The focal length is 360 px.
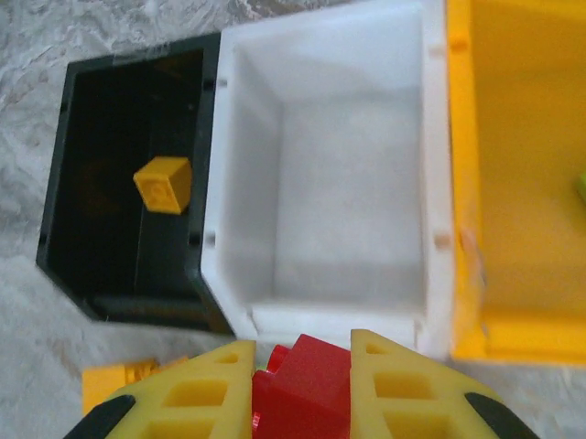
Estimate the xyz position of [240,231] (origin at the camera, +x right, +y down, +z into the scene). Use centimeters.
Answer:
(-3.0, 0.7, 20.0)

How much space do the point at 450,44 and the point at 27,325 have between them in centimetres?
39.4

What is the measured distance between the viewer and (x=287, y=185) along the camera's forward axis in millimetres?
259

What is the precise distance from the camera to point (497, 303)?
204 millimetres

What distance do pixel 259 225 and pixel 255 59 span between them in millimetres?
100

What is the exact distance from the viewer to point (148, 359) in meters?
0.267

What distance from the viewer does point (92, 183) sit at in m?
0.246

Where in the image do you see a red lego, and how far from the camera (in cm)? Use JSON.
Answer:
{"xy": [309, 377], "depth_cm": 8.1}

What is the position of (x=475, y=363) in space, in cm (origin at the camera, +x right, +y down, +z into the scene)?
(10.6, 8.4, 20.6)

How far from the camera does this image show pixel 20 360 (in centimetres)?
31.8

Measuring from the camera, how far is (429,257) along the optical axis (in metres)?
0.156

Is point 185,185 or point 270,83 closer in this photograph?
point 270,83

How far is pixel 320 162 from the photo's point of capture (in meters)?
0.255

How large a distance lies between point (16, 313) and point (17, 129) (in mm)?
190

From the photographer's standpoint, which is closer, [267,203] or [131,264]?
[267,203]

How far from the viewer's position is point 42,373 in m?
0.307

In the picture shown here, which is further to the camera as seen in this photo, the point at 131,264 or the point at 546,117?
the point at 131,264

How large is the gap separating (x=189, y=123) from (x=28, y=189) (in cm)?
19.2
